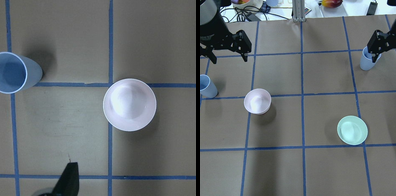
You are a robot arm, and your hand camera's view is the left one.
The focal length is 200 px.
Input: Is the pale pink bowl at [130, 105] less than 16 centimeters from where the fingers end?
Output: Nope.
